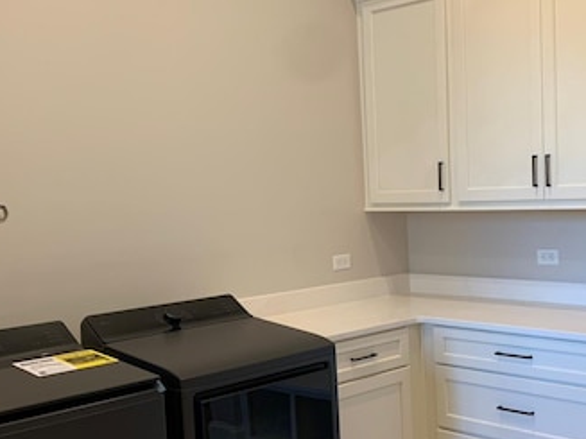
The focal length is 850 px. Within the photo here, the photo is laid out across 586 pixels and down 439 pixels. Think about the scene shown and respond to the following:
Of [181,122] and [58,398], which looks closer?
[58,398]

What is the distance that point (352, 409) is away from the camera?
11.0ft

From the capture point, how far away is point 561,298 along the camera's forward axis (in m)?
3.73

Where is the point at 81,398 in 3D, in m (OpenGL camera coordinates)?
(-0.59, -0.50, -2.41)

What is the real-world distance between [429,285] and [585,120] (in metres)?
1.35

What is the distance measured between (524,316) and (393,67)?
1352mm

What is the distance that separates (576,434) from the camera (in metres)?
3.09

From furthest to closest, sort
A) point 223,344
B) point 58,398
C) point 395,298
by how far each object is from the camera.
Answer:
point 395,298 > point 223,344 > point 58,398

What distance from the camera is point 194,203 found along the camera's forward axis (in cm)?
359

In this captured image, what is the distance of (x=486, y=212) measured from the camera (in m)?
3.99

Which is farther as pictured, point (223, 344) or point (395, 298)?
point (395, 298)

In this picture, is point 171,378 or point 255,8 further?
point 255,8

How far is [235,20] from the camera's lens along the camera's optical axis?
12.3 feet

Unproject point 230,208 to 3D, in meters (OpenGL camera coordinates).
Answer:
(-0.27, 0.04, -3.71)

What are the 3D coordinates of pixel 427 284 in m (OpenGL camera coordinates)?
(0.69, -0.33, -4.35)

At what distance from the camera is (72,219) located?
127 inches

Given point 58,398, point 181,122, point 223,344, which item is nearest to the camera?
point 58,398

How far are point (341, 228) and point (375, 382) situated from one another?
95 cm

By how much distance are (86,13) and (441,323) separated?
1839mm

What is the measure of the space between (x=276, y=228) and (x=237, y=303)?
496mm

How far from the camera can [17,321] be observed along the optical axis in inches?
121

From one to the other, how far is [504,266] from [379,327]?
88 centimetres

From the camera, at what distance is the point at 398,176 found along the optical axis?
13.4ft
